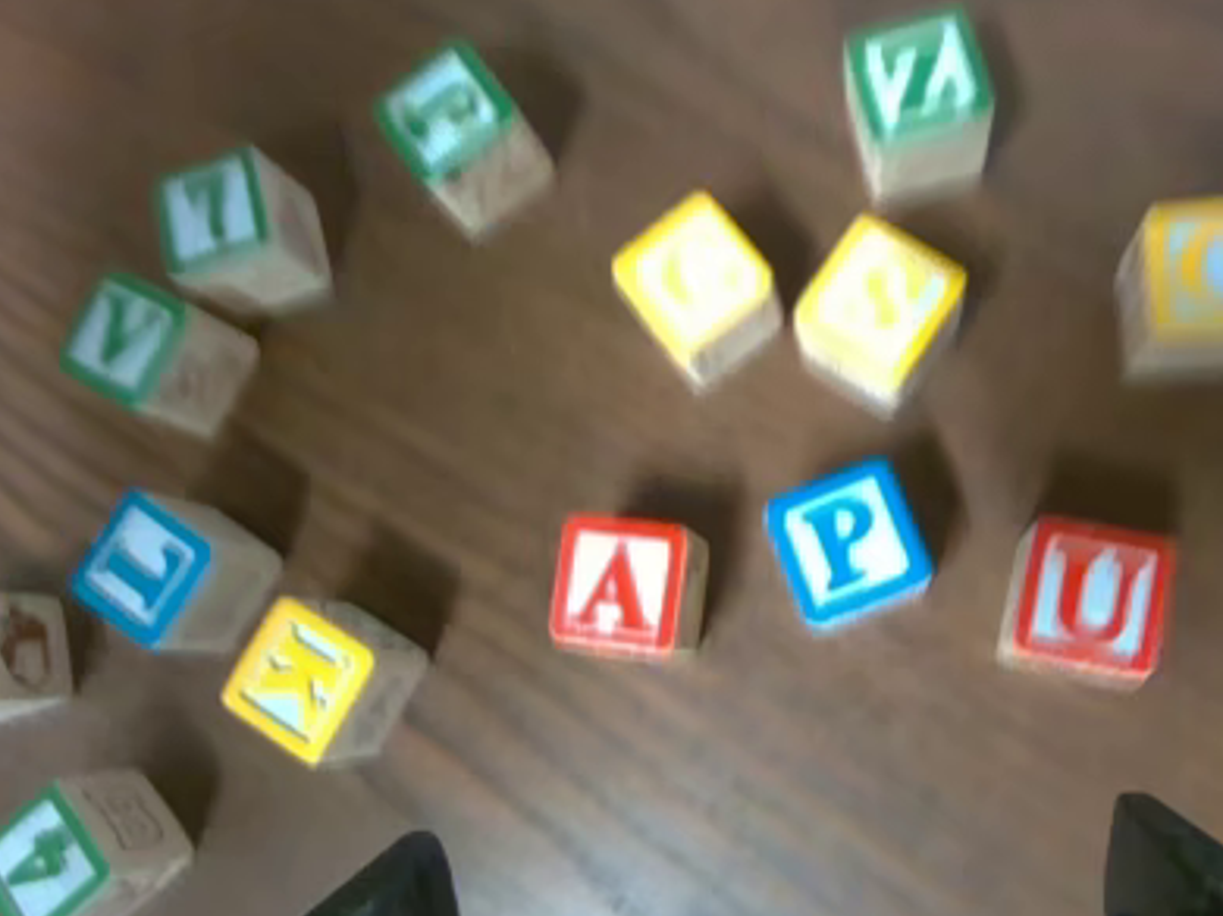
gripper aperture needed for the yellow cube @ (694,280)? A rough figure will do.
about 31 millimetres

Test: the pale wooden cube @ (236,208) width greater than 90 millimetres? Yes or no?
no

